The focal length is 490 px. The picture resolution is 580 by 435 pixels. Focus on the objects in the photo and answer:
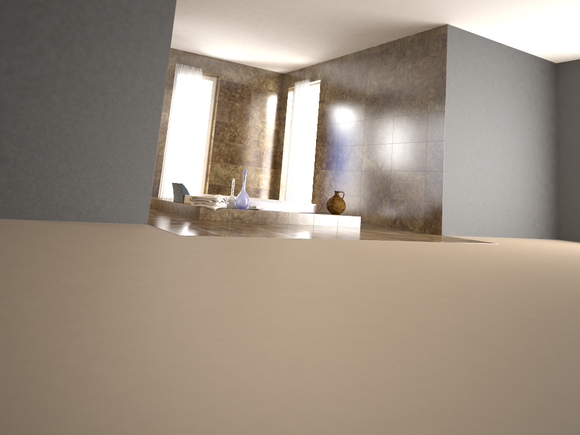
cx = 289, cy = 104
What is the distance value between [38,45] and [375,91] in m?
4.51

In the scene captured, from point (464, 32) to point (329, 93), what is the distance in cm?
243

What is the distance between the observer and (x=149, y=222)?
399 centimetres

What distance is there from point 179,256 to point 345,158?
5075 millimetres

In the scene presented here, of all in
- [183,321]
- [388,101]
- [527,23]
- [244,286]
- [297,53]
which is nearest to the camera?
[183,321]

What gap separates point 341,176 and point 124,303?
6.01m

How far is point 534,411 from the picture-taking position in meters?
0.85

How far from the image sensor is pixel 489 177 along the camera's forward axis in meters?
6.06

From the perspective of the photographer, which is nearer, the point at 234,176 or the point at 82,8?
the point at 82,8

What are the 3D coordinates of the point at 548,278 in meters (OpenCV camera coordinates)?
(1.37, 0.92, 2.60)

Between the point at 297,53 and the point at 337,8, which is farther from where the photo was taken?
the point at 297,53

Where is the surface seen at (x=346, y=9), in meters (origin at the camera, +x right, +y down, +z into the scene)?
(0.66, -1.12, 5.77)

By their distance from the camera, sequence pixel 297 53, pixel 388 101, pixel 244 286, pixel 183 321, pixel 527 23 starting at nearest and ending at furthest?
1. pixel 183 321
2. pixel 244 286
3. pixel 527 23
4. pixel 388 101
5. pixel 297 53

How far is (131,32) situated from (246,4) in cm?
221

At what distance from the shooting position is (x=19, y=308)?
1.22 meters

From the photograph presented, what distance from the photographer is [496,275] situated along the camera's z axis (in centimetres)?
256

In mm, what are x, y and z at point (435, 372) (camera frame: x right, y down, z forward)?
(299, 551, 1007)

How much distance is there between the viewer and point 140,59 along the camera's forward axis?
3914mm

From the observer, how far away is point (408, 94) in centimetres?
632

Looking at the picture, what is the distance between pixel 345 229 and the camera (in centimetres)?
517

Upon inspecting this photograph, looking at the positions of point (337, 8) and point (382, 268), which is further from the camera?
point (337, 8)

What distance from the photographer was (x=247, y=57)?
8243 mm

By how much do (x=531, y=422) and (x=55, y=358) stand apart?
843mm
